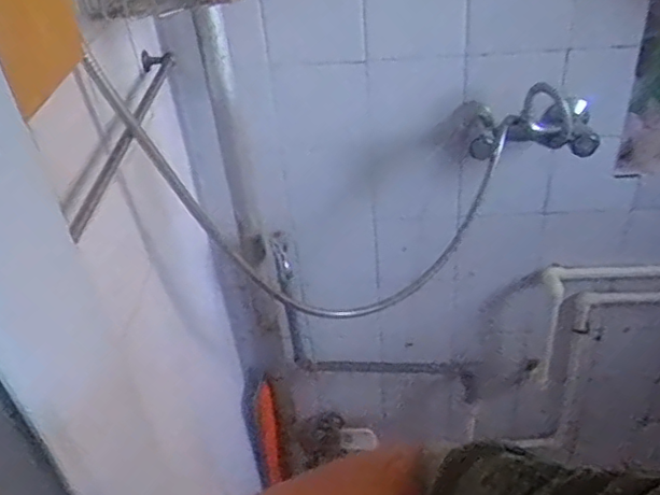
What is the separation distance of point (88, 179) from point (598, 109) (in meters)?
0.817

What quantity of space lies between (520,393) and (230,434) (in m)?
0.624

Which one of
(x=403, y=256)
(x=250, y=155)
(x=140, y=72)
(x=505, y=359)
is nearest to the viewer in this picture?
(x=140, y=72)

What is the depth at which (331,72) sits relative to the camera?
0.984 meters

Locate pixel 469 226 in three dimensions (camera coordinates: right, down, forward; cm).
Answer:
(24.9, -3.7, 116.0)

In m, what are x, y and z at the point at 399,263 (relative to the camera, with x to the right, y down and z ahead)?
(0.129, 0.029, 1.204)

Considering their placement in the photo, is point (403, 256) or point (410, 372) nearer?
point (403, 256)

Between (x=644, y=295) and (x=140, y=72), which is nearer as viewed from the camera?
(x=140, y=72)

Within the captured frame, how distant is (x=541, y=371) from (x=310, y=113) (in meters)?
0.747

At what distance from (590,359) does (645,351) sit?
10.7 centimetres

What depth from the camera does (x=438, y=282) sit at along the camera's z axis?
1.232 meters

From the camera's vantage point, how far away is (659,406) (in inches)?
55.53

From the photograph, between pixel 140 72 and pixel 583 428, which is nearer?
pixel 140 72

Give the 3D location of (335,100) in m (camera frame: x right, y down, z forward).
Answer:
(0.008, -0.231, 1.025)

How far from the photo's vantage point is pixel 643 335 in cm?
130.3

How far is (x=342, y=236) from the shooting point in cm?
118.4

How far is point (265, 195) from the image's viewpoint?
3.689ft

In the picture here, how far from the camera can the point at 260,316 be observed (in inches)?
48.67

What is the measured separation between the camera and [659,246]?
120.3 cm

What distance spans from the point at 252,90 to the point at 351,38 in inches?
7.68

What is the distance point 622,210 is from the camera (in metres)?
1.149

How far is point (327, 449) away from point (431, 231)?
0.590 metres

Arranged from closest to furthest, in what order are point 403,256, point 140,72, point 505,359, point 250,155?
point 140,72
point 250,155
point 403,256
point 505,359
